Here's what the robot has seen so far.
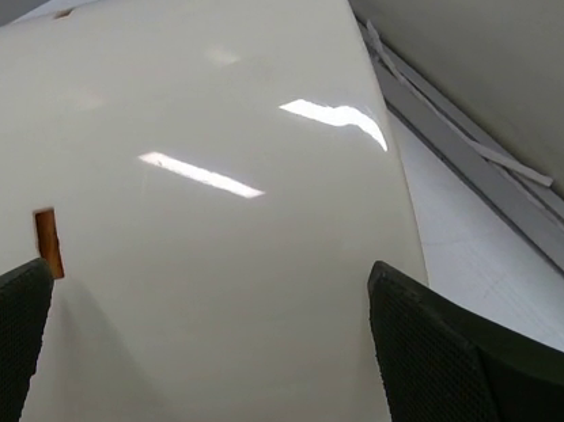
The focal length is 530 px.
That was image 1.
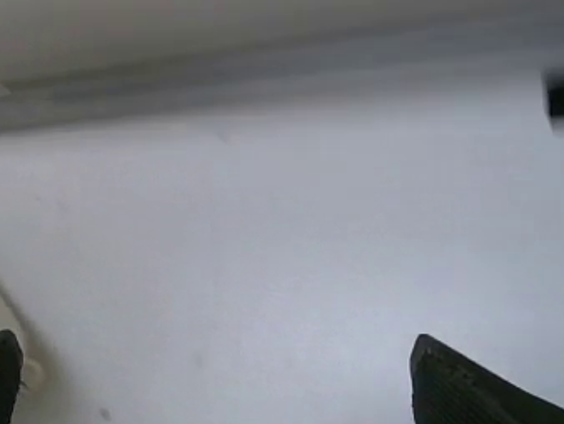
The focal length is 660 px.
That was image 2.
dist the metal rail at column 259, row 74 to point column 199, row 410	9.0 in.
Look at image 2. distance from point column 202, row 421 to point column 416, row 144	8.4 in.
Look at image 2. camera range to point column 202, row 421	15.3 in.
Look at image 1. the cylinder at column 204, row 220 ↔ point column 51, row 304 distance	2.1 in.
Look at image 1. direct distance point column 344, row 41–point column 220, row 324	3.8 in.
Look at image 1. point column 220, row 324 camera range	6.2 in.
